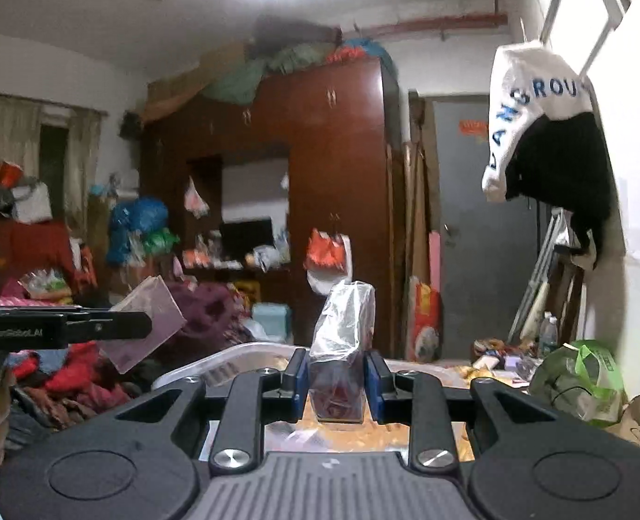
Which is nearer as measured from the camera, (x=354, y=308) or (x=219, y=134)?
(x=354, y=308)

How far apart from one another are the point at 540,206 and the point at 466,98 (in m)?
1.03

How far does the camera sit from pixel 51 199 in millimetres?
2761

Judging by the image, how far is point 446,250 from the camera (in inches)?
96.06

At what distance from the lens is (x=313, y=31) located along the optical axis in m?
2.53

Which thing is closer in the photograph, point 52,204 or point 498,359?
point 498,359

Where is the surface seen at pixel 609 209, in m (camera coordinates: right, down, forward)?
(0.936, -0.179, 0.830)

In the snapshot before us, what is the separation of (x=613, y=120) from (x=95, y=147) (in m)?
4.29

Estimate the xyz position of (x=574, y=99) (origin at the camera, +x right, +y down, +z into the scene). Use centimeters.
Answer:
(90.1, -59.2, 90.0)

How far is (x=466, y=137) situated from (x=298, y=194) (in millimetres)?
1332

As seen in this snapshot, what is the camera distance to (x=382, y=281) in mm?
2344

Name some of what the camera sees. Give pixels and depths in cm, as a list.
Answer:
- white plastic bin (229,359): 40.5 cm
- green bag (587,377): 47.9 cm
- grey door (480,223): 232.4 cm
- brown wardrobe (331,186): 244.9 cm

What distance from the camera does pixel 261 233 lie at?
305.9cm

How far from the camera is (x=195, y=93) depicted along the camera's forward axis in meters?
2.94

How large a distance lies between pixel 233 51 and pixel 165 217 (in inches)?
66.35

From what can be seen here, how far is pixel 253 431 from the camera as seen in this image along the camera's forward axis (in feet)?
0.21

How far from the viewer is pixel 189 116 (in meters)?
3.00

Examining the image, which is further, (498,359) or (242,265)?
(242,265)
